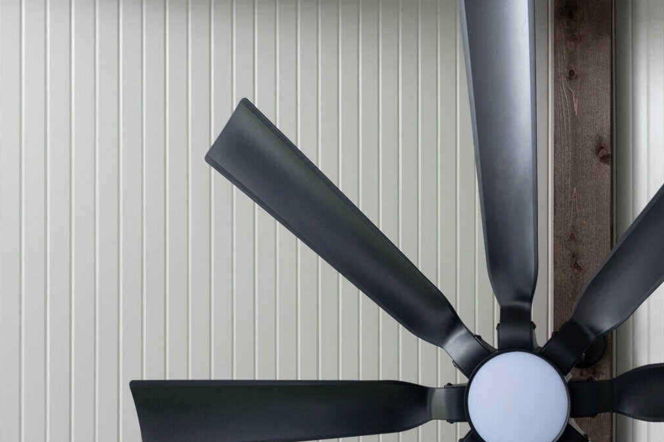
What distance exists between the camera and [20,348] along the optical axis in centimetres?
225

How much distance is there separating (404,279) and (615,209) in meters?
1.22

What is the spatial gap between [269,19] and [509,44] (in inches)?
42.3

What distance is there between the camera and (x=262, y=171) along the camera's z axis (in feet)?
5.12

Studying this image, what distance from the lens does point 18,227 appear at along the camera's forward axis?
7.39ft

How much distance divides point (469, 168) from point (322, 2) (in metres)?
0.64

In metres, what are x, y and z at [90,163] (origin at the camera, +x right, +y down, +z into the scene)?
(-0.59, -0.14, 2.31)

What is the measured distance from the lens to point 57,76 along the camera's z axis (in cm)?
228

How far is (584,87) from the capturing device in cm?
254

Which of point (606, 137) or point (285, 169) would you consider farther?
point (606, 137)

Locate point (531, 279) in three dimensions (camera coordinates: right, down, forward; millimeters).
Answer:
(352, 104, 1585)

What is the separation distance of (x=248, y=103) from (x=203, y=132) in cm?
90

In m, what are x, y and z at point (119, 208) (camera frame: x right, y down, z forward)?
(-0.52, -0.03, 2.33)

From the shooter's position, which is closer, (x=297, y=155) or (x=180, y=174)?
(x=297, y=155)

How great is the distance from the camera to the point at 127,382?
7.79 feet

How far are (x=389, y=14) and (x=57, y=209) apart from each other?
3.37ft

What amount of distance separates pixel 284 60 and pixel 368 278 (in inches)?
41.3

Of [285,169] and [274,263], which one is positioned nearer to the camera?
[285,169]

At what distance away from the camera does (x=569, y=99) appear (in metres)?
2.56

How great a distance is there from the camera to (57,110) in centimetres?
229

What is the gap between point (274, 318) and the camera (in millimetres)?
2454
